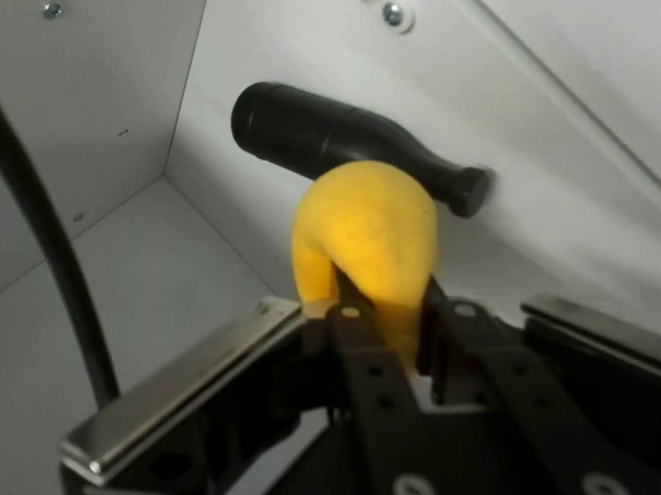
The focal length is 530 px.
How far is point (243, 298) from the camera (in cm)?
38.7
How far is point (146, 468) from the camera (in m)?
0.09
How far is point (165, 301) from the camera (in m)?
0.37
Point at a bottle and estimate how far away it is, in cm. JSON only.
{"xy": [304, 128], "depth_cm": 22.0}
